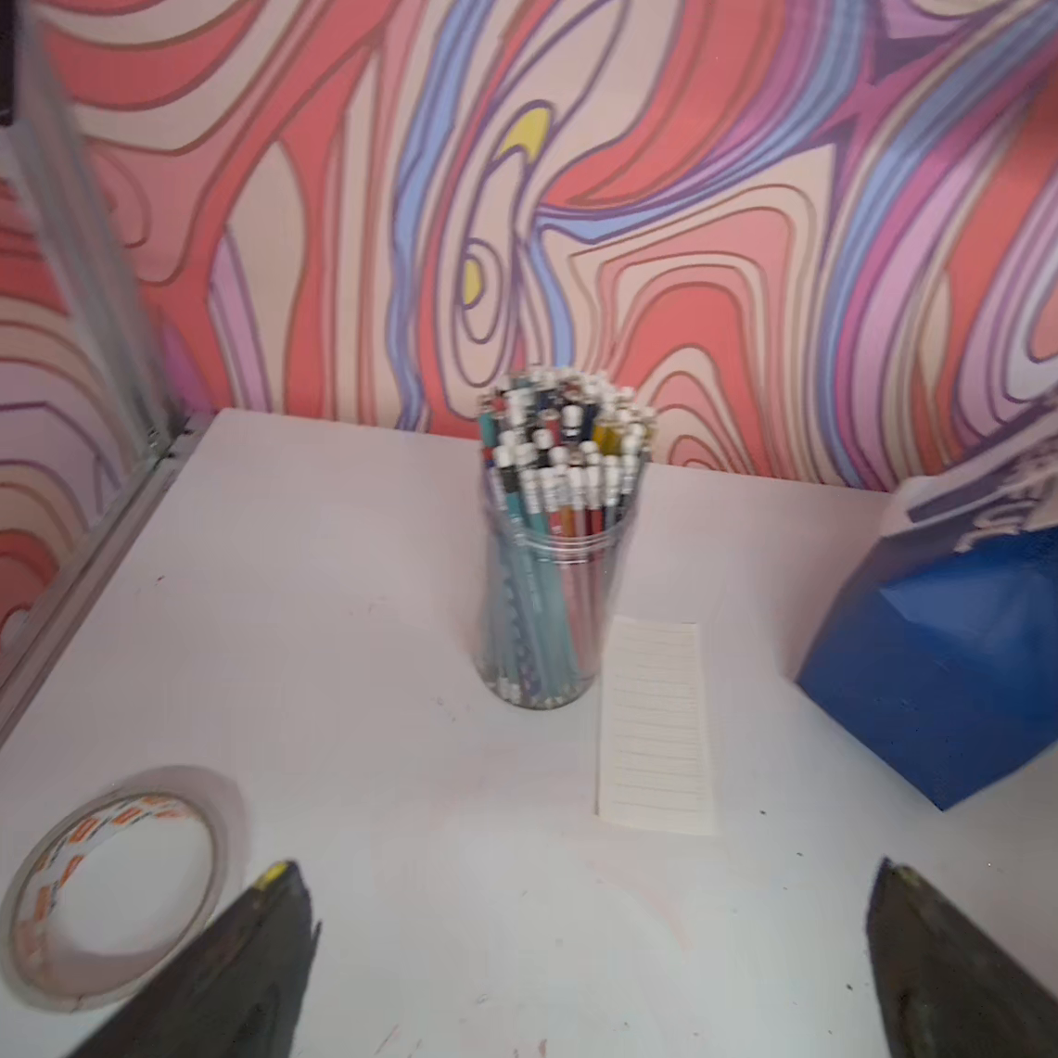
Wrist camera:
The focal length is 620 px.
Could you estimate how far the loose receipt is from the camera?
A) 804 millimeters
B) 99 millimeters
C) 199 millimeters
D) 400 millimeters
D
gripper aperture needed for the loose receipt?
A) 256 millimeters
B) 73 millimeters
C) 39 millimeters
D) 136 millimeters
B
I'm curious how long the loose receipt is.
A) 74 millimeters
B) 136 millimeters
B
If I'm looking through this camera, how far away is the pencil cup?
A) 469 millimeters
B) 187 millimeters
C) 296 millimeters
C
